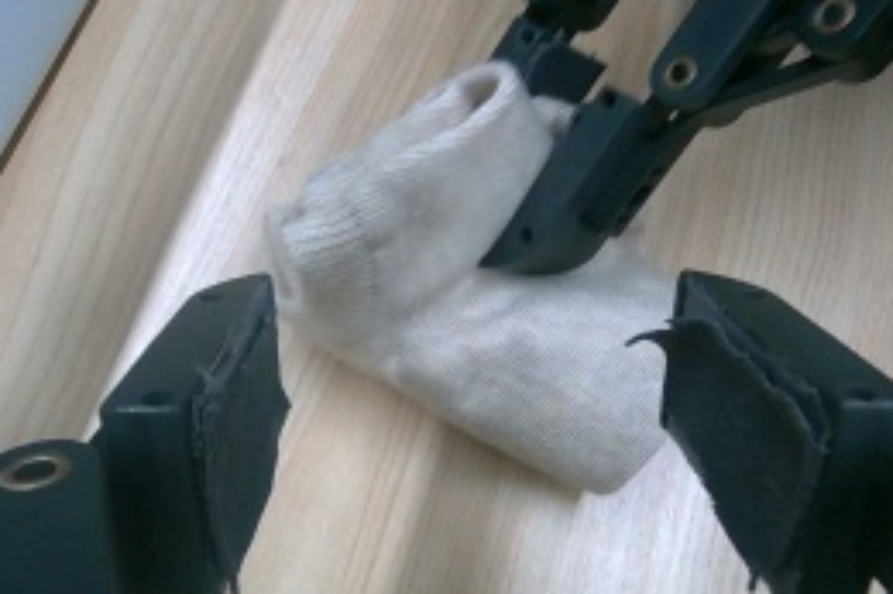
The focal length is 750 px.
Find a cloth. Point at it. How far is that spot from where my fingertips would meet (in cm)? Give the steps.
Where the fingertips would meet: at (486, 389), depth ≈ 11.4 cm
Cloth: at (496, 345), depth ≈ 13.8 cm
Ahead = object depth − fingertip depth = 13.8 − 11.4 = 2.4 cm
Right of the fingertips ≈ 0.4 cm
Down from the fingertips ≈ -0.7 cm
Total distance = √(ahead² + right² + down²) = √(2.4² + 0.4² + (-0.7)²) = 2.5 cm
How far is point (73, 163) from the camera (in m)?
0.174
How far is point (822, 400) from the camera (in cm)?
7.0
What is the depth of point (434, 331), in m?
0.140
